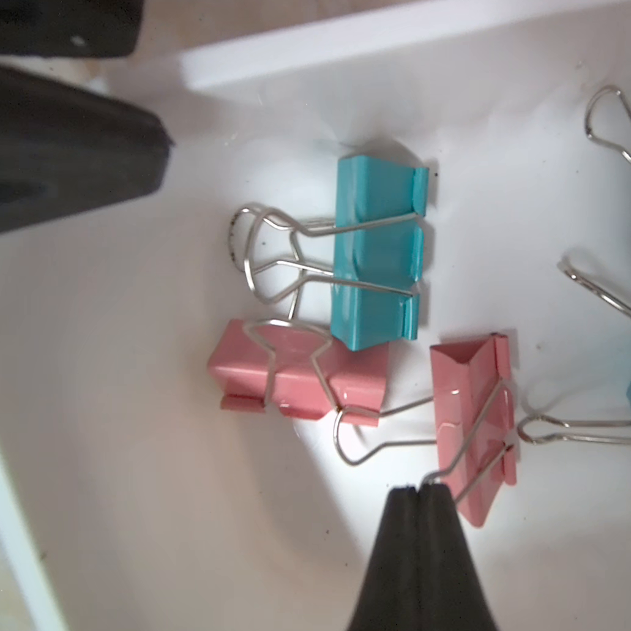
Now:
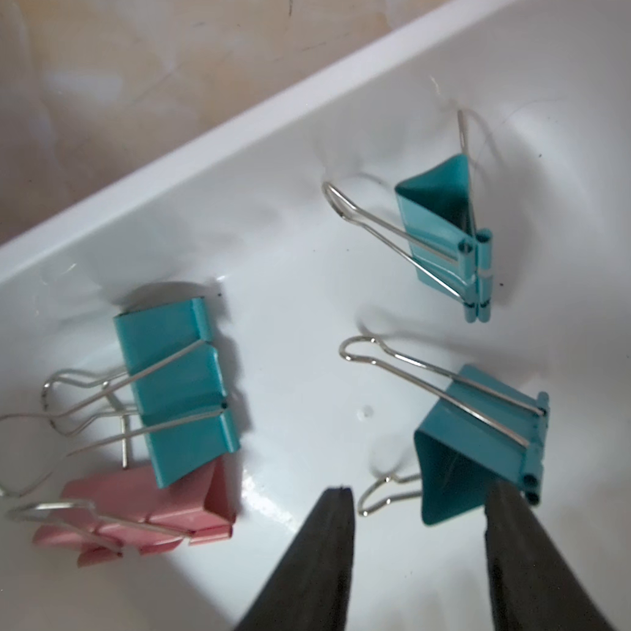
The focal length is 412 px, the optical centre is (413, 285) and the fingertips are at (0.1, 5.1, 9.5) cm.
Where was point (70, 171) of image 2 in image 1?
out of view
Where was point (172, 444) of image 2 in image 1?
[369, 309]
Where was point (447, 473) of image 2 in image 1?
out of view
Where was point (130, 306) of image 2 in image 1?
[361, 152]
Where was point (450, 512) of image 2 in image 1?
out of view
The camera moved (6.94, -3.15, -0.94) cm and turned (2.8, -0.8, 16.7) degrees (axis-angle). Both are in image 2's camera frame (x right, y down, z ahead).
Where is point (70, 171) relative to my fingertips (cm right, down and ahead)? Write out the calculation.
In image 1: out of view, so can't triangulate
Depth by eye: about 14.0 cm
Right of the camera: about -11.7 cm
Down from the camera: about -3.6 cm
From the fingertips = (right, down, depth) - fingertips = (-11.7, -3.6, 14.0) - (0.1, 5.1, 9.5) = (-11.8, -8.7, 4.5) cm
Between the fingers? no
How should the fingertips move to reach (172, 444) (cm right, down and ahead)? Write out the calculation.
In image 1: (369, 309)
Lens distortion: small
Without the rotation = (369, 309) rotated by (-2.8, 0.8, -16.7) degrees = (386, 340)
Shift in x = 386 - 172 = 214 px
Pixels from centre = 386 - 413 = -27 px
Depth = (focal length * move right - pixels from centre * move ahead) / shift = (412 * 6.94 - (-27) * (-0.94)) / 214 = (2859.28 - 25.38) / 214 = 2833.9 / 214 = 13.2 cm
Right of the camera: about -7.8 cm
Down from the camera: about 4.8 cm
From the fingertips = (right, down, depth) - fingertips = (-7.8, 4.8, 13.2) - (0.1, 5.1, 9.5) = (-7.9, -0.3, 3.7) cm
Between the fingers? no
